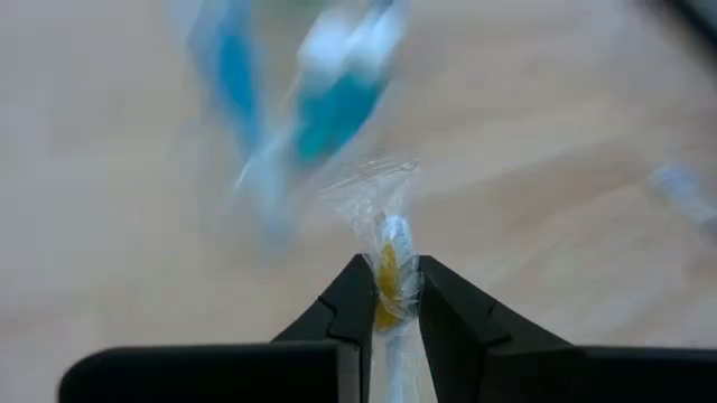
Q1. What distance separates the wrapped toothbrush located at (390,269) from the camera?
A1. 0.092 metres

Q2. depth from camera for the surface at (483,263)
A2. 0.251 metres

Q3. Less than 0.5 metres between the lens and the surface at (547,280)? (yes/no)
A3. Yes

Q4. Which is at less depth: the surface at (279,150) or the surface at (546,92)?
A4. The surface at (279,150)

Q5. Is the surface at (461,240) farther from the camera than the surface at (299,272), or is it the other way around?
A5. The surface at (461,240)

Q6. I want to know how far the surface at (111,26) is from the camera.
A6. 0.258 metres

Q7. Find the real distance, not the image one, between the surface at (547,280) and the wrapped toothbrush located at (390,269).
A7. 0.212 metres

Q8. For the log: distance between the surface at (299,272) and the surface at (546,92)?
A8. 0.293 metres

